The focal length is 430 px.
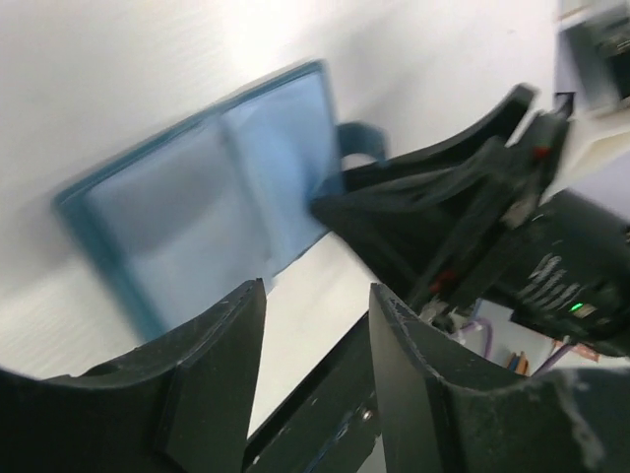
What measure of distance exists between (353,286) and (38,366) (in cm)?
20.3

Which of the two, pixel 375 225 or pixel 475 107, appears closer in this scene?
pixel 375 225

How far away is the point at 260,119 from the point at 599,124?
14.6cm

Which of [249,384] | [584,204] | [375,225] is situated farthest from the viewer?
[375,225]

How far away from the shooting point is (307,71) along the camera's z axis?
240 mm

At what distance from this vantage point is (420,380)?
0.213 feet

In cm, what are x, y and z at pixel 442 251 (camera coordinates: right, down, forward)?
(5.8, 0.7, 19.3)

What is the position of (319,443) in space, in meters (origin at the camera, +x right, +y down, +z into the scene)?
(0.004, 0.166, 0.339)

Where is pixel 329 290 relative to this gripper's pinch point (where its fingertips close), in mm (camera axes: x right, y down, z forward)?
(9, 20, 152)

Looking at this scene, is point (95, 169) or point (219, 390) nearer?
point (219, 390)

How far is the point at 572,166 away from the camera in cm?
15.2

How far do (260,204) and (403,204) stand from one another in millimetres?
74

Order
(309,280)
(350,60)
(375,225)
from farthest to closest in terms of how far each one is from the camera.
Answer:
(309,280)
(350,60)
(375,225)

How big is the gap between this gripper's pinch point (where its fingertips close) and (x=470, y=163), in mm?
84

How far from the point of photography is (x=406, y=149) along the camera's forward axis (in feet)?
1.07

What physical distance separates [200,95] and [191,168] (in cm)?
3.6

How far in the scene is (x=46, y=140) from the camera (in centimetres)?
16.2

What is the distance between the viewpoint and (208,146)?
19.7 centimetres

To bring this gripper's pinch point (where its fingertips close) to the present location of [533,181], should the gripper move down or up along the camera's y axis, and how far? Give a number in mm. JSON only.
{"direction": "up", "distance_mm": 39}

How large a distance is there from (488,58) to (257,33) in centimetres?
26.1

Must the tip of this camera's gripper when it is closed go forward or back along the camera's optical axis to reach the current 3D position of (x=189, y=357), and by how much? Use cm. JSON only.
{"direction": "back", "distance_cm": 6.8}

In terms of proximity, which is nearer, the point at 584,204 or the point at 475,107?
the point at 584,204

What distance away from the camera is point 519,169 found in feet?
0.53

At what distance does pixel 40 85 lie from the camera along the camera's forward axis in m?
0.16

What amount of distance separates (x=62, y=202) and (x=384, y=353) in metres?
0.14

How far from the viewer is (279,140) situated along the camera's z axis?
0.23 m

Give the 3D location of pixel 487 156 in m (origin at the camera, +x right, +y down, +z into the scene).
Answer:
(0.068, -0.032, 0.166)
